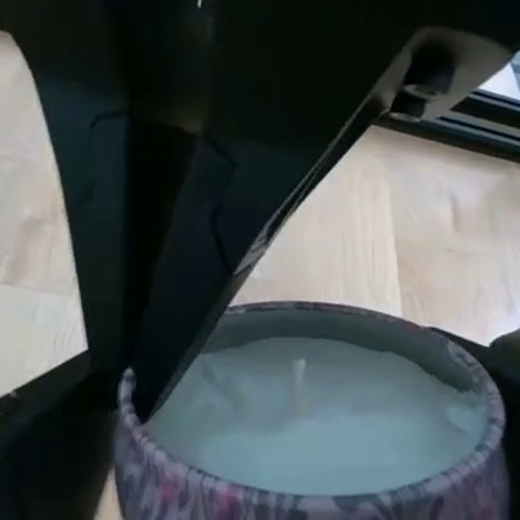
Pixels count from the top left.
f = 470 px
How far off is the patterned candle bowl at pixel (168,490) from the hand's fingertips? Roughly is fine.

Roughly 5 centimeters

